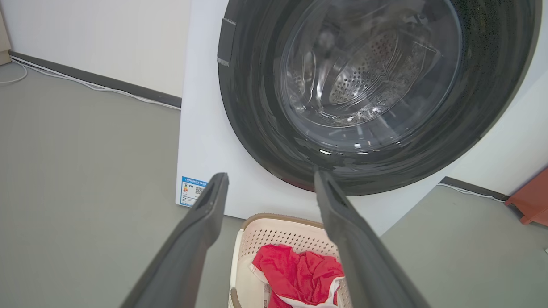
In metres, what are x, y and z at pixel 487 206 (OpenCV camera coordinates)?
(1.292, 0.317, 1.269)

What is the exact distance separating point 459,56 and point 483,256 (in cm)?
100.7

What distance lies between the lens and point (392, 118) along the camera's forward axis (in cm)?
47.6

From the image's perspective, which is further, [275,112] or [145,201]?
[145,201]

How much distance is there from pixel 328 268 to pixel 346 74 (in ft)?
1.48

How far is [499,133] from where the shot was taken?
105.7cm

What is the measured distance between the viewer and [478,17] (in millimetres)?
324

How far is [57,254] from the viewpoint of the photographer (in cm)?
46.9

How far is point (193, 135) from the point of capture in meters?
0.47

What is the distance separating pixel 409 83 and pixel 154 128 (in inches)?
35.49

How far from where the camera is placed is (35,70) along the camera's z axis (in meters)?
0.97

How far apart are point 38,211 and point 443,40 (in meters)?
0.96

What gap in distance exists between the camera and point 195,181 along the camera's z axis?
0.56 metres

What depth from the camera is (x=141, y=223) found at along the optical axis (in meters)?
0.59

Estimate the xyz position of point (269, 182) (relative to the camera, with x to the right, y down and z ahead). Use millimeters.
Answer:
(-11, 72, 560)

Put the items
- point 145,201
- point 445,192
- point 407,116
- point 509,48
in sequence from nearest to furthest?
1. point 509,48
2. point 407,116
3. point 145,201
4. point 445,192

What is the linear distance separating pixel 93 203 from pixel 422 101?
0.85 m

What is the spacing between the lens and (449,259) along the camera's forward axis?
0.82 m

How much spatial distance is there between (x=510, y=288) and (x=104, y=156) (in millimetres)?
1610

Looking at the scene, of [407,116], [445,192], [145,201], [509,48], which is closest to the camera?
[509,48]

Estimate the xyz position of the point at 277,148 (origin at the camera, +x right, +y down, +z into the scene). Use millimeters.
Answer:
(6, -12, 479)

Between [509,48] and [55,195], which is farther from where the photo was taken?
[55,195]

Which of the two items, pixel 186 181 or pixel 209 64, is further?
pixel 186 181
